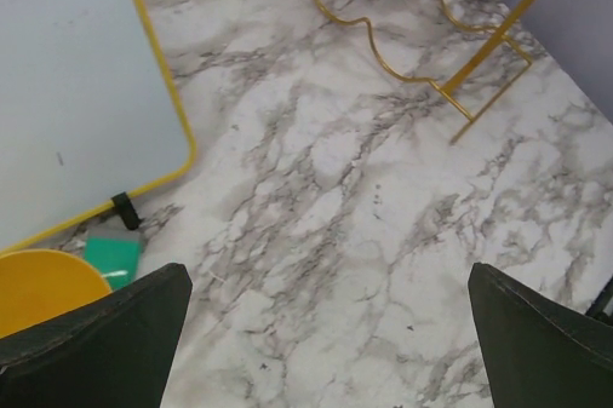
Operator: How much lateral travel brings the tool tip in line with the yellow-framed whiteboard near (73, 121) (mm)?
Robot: Left by 207 millimeters.
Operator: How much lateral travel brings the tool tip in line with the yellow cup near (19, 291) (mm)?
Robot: Left by 190 millimeters.
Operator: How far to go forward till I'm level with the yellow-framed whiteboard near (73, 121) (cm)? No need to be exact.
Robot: 21 centimeters.
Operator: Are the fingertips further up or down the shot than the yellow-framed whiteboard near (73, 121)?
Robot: Down.
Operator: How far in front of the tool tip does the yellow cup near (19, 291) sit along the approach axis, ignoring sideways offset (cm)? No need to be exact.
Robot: 6 centimeters.
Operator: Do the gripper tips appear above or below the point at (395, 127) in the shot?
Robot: Below.
